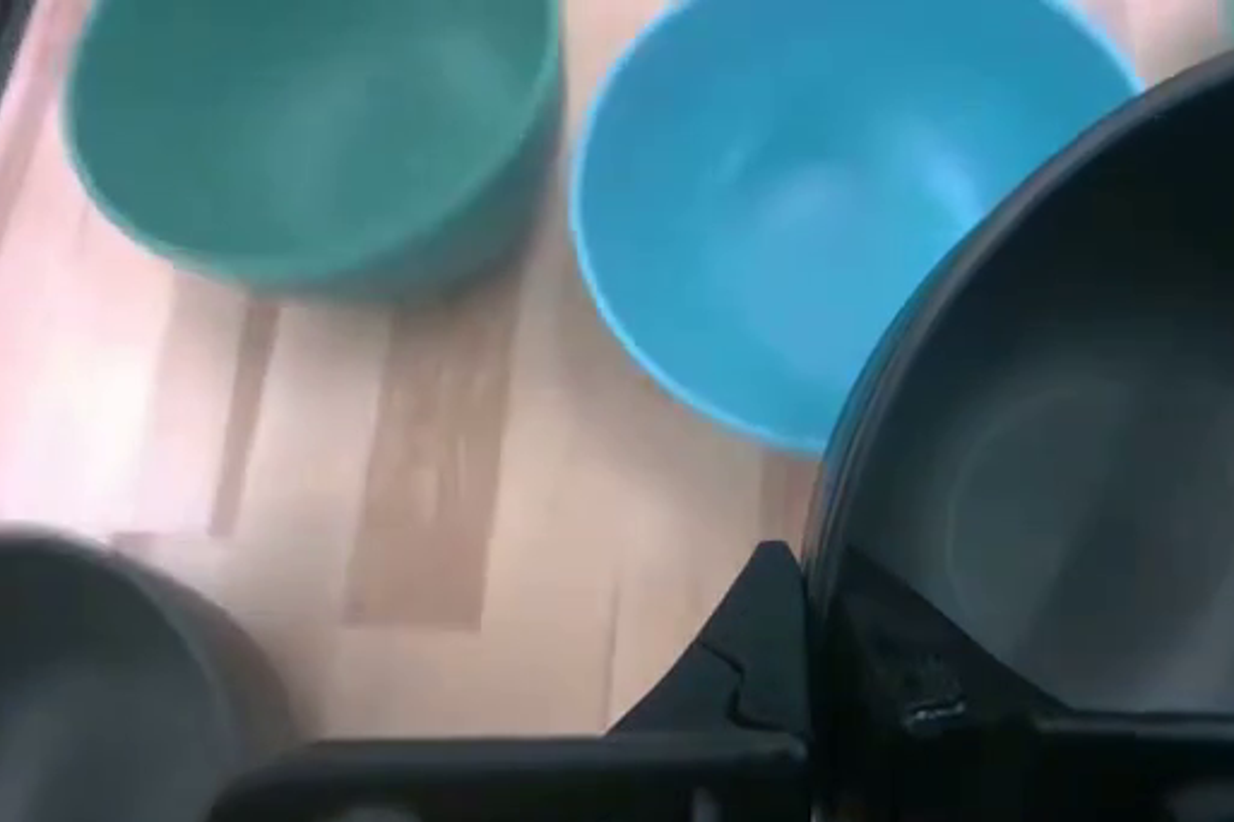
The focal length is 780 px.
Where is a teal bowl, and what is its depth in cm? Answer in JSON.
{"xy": [313, 135], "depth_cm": 28.2}
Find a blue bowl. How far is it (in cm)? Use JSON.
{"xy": [816, 130], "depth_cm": 27.7}
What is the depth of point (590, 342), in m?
0.270
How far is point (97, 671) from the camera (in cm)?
22.0
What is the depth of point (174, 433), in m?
0.272
